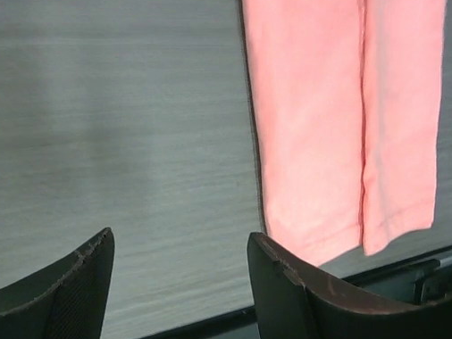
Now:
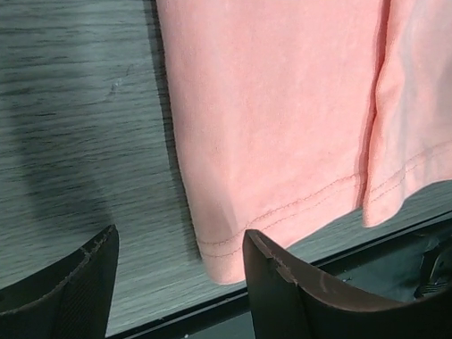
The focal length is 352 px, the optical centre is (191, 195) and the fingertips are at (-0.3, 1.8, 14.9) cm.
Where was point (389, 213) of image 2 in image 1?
[379, 247]
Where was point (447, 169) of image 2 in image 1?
[416, 222]
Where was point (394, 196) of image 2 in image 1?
[382, 237]
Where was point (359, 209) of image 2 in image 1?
[361, 245]
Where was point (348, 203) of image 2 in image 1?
[354, 241]
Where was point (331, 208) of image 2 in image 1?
[344, 243]
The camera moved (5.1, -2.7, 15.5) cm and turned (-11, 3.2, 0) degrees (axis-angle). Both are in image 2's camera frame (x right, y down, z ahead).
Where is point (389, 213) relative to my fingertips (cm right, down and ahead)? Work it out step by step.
Same point in image 1: (379, 247)
Lens distortion: small
Without the rotation = (379, 247) rotated by (11, -3.2, 0) degrees = (353, 179)
Parallax in x = 353 - 389 = -36 px
Pixels from centre = 353 - 191 = 162 px
Depth = (focal length × move right - pixels from centre × move ahead) / parallax = (352 × 5.1 - 162 × 15.5) / (-36) = (1795.2 - 2511) / (-36) = -715.8 / (-36) = 19.9 cm
Right of the camera = (x - centre x) × depth / focal length = (389 - 191) × 19.9 / 352 = 11.2 cm
Down from the camera = (y - centre y) × depth / focal length = (213 - 195) × 19.9 / 352 = 1.0 cm
Offset = (right, down, depth) - fingertips = (11.2, 1.0, 19.9) - (-0.3, 1.8, 14.9) = (11.5, -0.8, 5.0) cm
Would closing now pinch that exact spot? no
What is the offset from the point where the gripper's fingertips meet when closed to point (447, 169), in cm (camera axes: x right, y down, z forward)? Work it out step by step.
Same point in image 1: (416, 222)
Lens distortion: small
Without the rotation = (416, 222) rotated by (11, -3.2, 0) degrees = (390, 154)
Parallax in x = 390 - 447 = -57 px
Pixels from centre = 390 - 191 = 199 px
Depth = (focal length × move right - pixels from centre × move ahead) / parallax = (352 × 5.1 - 199 × 15.5) / (-57) = (1795.2 - 3084.5) / (-57) = -1289.3 / (-57) = 22.6 cm
Right of the camera ≈ 16.7 cm
Down from the camera ≈ -1.7 cm
Offset = (right, down, depth) - fingertips = (16.7, -1.7, 22.6) - (-0.3, 1.8, 14.9) = (17.0, -3.5, 7.7) cm
Would closing now pinch that exact spot? no
